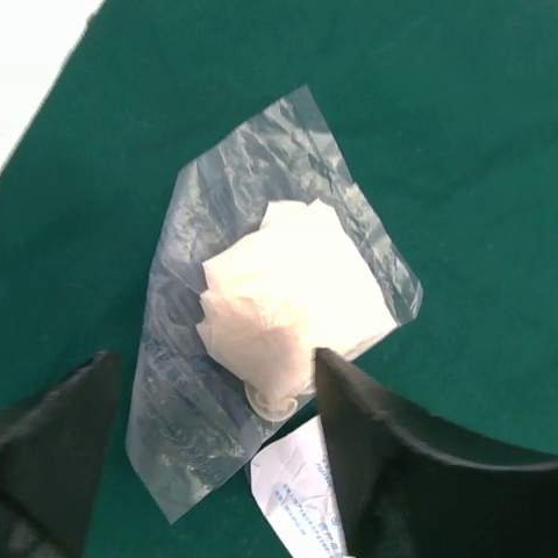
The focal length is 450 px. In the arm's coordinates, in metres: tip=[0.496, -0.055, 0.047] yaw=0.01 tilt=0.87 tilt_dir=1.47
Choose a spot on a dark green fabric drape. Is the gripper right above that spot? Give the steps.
Dark green fabric drape: at (464, 107)
Going straight down, the gripper lands at: (208, 346)
Gap right in the picture: about 0.114 m
Gap up in the picture: about 0.105 m
Picture right, in the arm's axes = (cos(yaw), sin(yaw)) = (cos(0.01), sin(0.01)) = (1.000, 0.010)
Picture up, in the arm's axes = (-sin(yaw), cos(yaw)) = (-0.010, 1.000)
Move = gap right * picture right + gap up * picture up = 0.114 * (1.000, 0.010) + 0.105 * (-0.010, 1.000) = (0.113, 0.106) m
Target = tip + move = (0.496, -0.055) + (0.113, 0.106) = (0.609, 0.051) m
Distance to move = sqrt(0.113^2 + 0.106^2) = 0.155 m
Lined up (within 0.02 m)? 0.155 >= 0.02, so no
